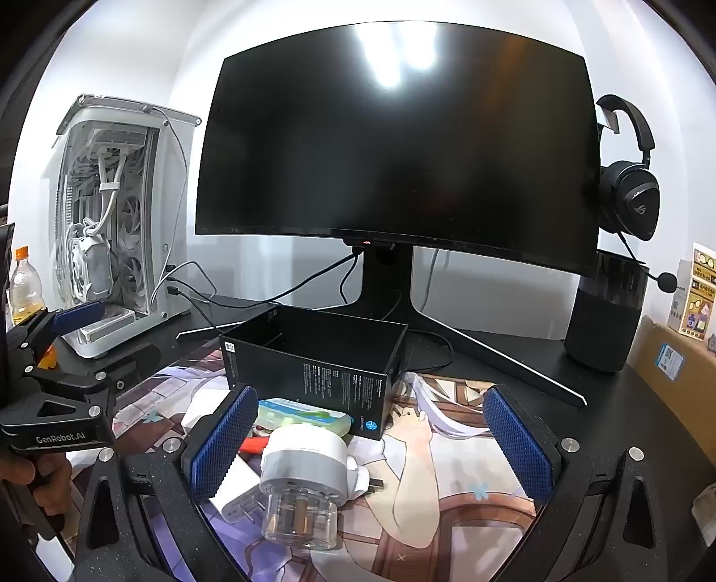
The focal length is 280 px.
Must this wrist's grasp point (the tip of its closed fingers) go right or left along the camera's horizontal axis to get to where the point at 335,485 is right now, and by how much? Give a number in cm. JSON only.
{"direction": "left", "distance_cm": 2.2}

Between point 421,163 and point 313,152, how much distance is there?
0.14m

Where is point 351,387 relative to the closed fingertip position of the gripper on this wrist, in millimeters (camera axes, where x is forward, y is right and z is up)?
(90, -18, -26)

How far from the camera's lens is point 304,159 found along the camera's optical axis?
314 millimetres

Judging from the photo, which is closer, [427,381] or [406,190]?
[406,190]

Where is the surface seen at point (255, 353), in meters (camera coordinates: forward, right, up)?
(0.238, -0.108, -0.041)

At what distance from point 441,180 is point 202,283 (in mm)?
854

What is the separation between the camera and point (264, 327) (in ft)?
1.07

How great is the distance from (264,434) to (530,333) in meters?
0.66

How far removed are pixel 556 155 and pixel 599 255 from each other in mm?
185

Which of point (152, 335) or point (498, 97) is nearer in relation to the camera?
point (498, 97)

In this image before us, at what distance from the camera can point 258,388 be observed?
25.1cm

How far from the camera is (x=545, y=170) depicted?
9.89 inches

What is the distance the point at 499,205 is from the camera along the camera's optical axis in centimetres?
28.0

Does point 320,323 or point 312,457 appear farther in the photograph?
point 320,323

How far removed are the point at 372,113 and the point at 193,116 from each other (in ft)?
1.31

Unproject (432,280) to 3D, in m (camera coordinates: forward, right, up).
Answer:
(0.646, 0.148, 0.072)

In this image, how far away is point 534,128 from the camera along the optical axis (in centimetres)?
23.7

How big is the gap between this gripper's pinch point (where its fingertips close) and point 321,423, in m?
0.09

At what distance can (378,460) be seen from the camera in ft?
0.68

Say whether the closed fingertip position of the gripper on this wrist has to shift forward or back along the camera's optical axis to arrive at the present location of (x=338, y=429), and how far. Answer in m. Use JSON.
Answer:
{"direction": "forward", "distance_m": 0.070}

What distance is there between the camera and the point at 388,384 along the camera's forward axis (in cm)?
21.8

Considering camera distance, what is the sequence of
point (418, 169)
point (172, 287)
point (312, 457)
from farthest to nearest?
point (172, 287) > point (418, 169) > point (312, 457)

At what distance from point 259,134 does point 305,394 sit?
35.6cm

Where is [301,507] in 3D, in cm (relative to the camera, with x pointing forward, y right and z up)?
(12.5, -4.1, -11.4)

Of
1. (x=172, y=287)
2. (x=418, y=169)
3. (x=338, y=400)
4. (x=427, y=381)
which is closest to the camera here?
(x=338, y=400)

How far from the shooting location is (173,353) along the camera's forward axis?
33.3cm
